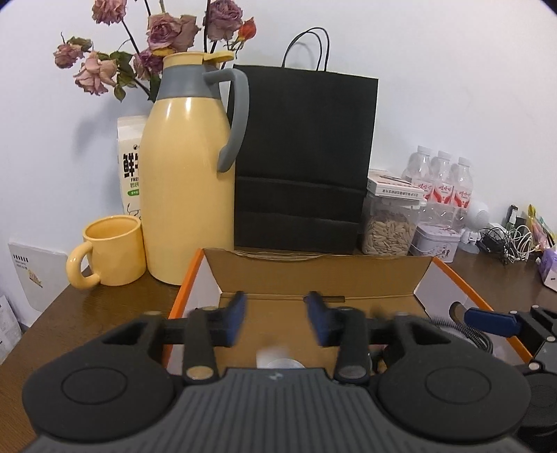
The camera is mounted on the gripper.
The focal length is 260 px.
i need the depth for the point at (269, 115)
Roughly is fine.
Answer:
Approximately 41 cm.
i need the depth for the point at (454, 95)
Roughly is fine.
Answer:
Approximately 46 cm.
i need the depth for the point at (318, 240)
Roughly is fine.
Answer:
Approximately 48 cm.
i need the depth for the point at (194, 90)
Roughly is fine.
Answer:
Approximately 28 cm.
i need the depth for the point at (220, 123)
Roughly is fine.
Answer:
Approximately 30 cm.
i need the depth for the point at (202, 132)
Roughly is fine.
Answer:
Approximately 29 cm.
